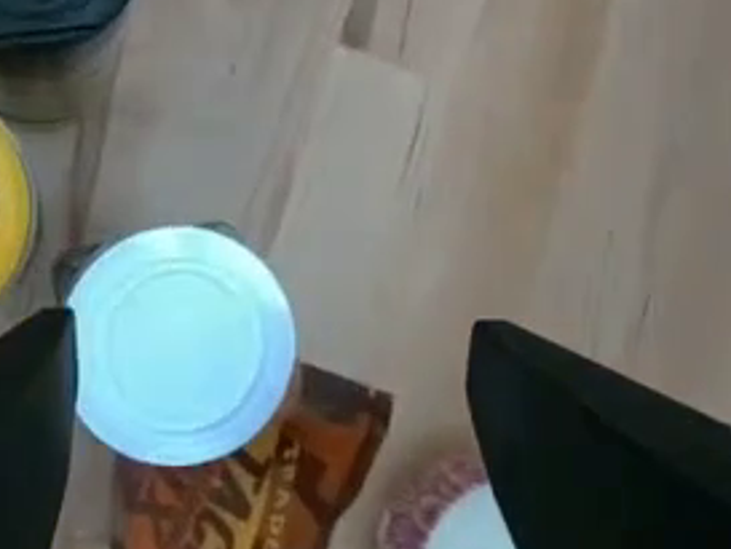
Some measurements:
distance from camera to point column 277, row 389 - 0.165 meters
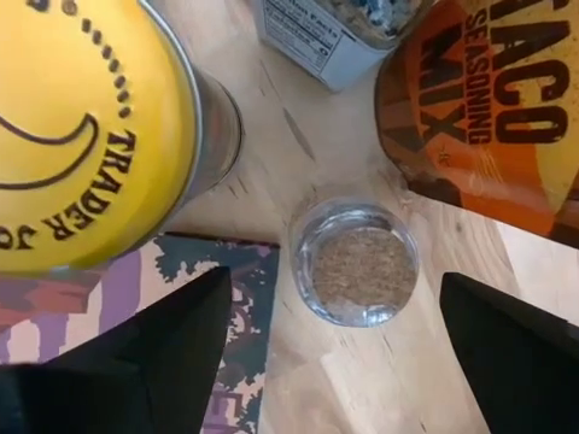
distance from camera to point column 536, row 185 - 0.086 meters
